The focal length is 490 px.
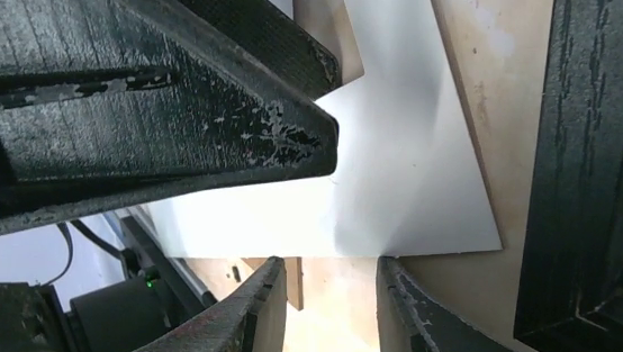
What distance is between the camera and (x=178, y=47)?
9.0cm

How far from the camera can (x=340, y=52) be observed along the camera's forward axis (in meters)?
0.142

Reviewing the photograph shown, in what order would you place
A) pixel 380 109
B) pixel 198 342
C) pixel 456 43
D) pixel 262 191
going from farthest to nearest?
pixel 262 191 > pixel 380 109 > pixel 456 43 > pixel 198 342

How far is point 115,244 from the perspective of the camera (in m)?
0.456

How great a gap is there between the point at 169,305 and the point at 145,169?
26.8cm

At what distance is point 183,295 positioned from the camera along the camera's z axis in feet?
1.101

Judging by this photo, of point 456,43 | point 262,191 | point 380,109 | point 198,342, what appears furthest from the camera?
point 262,191

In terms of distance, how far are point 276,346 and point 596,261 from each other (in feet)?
0.248

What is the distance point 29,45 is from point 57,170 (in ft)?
0.082

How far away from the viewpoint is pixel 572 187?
0.255 ft

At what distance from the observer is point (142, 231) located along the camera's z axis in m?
0.404

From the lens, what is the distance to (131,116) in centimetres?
9.6

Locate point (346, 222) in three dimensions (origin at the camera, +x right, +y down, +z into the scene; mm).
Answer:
(12, 15, 160)

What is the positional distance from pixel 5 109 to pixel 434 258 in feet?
0.336

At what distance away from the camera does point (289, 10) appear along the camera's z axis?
155 millimetres

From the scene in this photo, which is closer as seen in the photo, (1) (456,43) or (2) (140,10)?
(2) (140,10)

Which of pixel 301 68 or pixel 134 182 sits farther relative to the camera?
pixel 301 68

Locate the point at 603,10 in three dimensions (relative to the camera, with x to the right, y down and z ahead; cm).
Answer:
(4.2, -2.4, 6.8)

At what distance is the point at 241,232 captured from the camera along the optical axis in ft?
0.769

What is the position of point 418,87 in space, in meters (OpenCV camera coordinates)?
(0.027, -0.022, 0.120)

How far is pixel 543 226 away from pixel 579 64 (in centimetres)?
2.8

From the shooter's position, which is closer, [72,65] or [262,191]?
[72,65]
